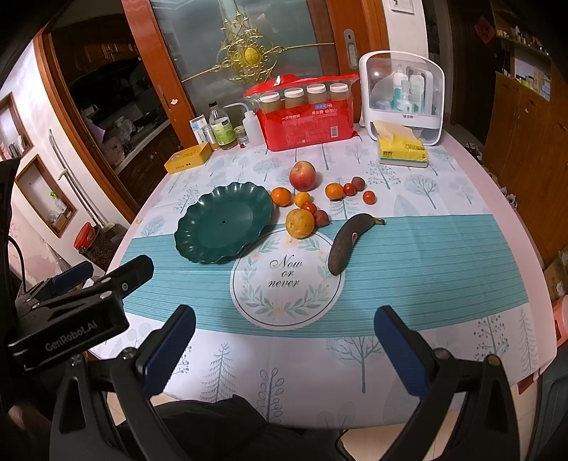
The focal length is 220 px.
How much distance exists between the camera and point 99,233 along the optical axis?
42.57 inches

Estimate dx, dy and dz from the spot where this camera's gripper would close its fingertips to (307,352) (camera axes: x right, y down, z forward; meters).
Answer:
(0.031, 0.119, 0.155)

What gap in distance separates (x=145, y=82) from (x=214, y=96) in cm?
178.1

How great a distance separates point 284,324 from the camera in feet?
1.05

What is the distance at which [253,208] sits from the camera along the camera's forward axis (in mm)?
490

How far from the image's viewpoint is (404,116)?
47.1cm

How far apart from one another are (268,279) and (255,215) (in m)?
0.16

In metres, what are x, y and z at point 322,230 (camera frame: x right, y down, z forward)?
(0.073, -0.026, 0.415)

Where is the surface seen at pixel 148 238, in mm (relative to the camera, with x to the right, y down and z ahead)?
(-390, -16, 530)

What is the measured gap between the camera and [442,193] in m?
0.41

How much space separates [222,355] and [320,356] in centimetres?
15.3

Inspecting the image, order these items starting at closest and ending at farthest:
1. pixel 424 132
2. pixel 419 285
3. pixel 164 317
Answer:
1. pixel 419 285
2. pixel 164 317
3. pixel 424 132

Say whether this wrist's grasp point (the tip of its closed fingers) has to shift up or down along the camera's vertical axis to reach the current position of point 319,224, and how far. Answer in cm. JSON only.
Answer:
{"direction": "up", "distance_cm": 7.4}

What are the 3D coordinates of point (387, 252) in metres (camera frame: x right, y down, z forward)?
(0.181, 0.014, 0.355)

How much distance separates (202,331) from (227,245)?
0.18 meters

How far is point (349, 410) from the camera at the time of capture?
0.22 meters

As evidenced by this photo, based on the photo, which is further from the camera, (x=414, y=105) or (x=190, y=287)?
(x=414, y=105)

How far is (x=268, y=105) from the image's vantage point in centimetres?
51.6

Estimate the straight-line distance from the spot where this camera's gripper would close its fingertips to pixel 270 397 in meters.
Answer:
0.22

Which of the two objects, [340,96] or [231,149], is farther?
[231,149]

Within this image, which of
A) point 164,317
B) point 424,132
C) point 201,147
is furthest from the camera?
point 201,147

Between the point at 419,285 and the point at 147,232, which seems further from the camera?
the point at 147,232

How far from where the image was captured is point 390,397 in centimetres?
21.4

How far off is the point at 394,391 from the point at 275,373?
0.17 m

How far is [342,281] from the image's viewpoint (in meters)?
0.34

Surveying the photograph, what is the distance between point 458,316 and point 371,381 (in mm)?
174

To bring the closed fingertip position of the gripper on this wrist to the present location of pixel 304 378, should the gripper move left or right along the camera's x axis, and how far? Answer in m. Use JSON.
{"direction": "right", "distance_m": 0.026}
